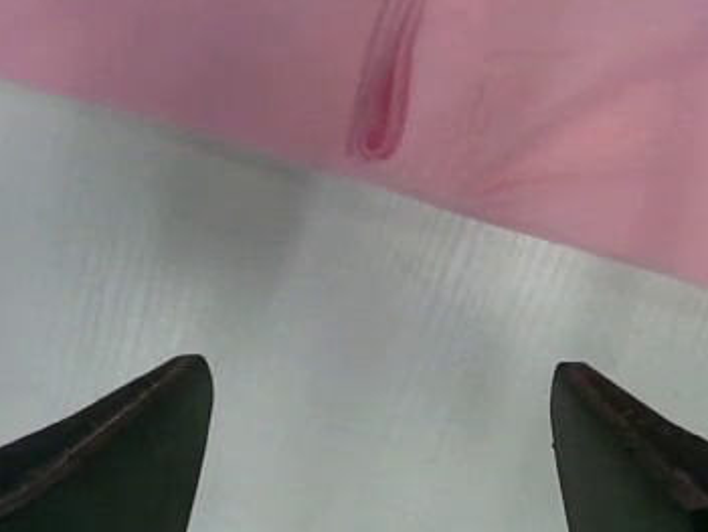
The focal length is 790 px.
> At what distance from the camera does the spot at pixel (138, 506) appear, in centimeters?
11.4 cm
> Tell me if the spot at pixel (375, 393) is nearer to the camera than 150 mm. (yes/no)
no
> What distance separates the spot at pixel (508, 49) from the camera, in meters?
0.218 m
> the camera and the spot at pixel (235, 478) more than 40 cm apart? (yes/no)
no
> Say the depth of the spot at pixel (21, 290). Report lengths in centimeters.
23.9 cm
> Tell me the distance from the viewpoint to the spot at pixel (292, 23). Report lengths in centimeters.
21.1 cm
